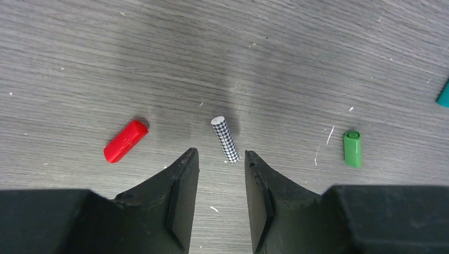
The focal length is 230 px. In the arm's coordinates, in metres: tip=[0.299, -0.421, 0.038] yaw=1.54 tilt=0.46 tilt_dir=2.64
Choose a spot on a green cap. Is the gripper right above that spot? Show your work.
Green cap: pixel (352, 137)
Where the gripper would land: (215, 141)
Gap right in the image ≈ 0.106 m
Gap up in the image ≈ -0.003 m
Image right, in the arm's axes = (cos(yaw), sin(yaw)) = (cos(1.54), sin(1.54)) = (0.031, 1.000)
Image up, in the arm's axes = (-sin(yaw), cos(yaw)) = (-1.000, 0.031)
Move = gap right × image right + gap up × image up = 0.106 × (0.031, 1.000) + (-0.003) × (-1.000, 0.031) = (0.006, 0.106) m
Goal = tip + move = (0.299, -0.421) + (0.006, 0.106) = (0.305, -0.315) m
Length of the move = √(0.006² + 0.106²) = 0.106 m
Lined up (within 0.02 m)? 0.106 ≥ 0.02, so no
